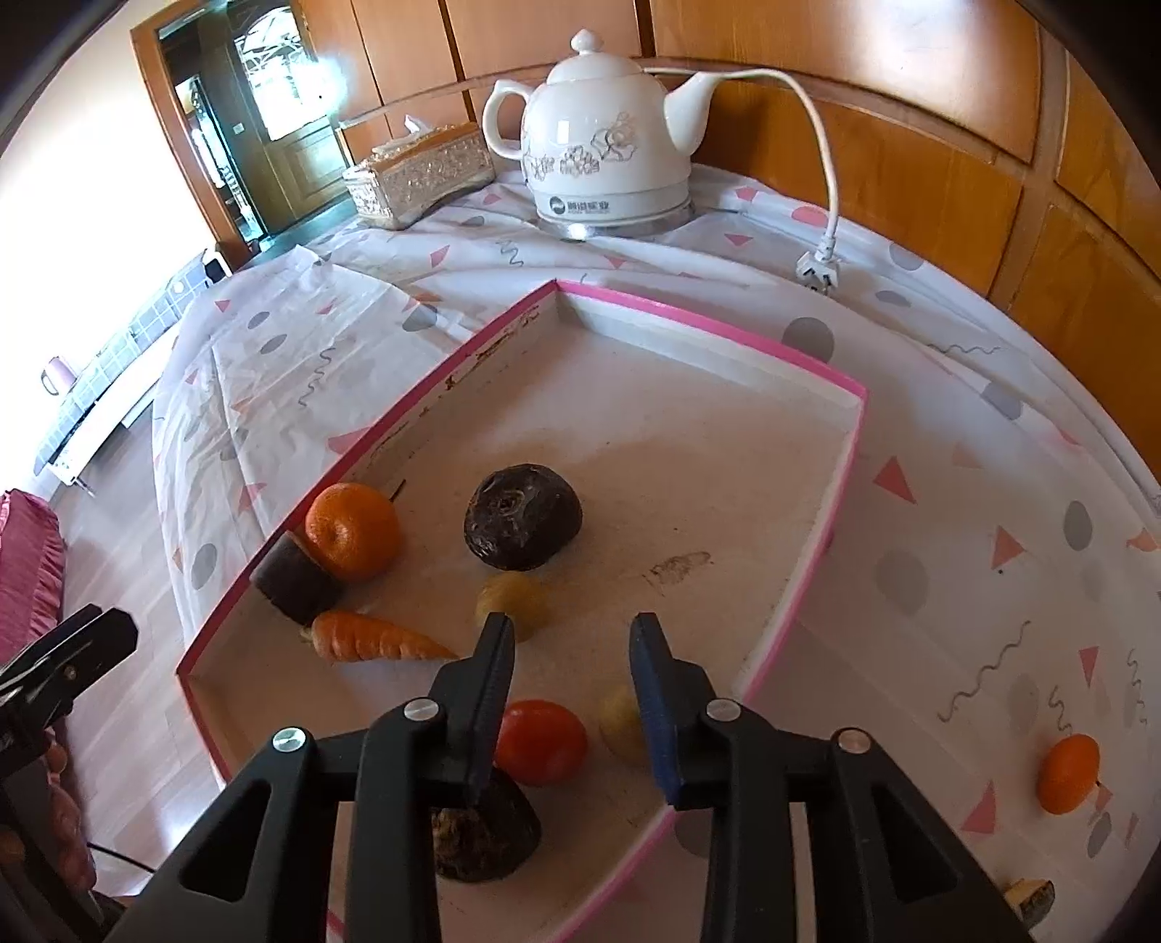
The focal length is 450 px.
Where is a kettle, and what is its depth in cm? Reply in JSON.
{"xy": [606, 142], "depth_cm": 25.6}
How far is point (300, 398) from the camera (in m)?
0.273
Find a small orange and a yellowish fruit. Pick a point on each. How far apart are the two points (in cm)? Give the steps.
Small orange: pixel (353, 525), depth ≈ 16.0 cm
Yellowish fruit: pixel (514, 594), depth ≈ 15.5 cm
Gap across the image ≈ 6.9 cm
Depth gap = 16.0 - 15.5 = 0.5 cm
Straight-line distance = √(gap across the image² + depth gap²) = √(6.9² + 0.5²) = 6.9 cm
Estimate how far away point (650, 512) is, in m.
0.181
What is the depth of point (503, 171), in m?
0.483
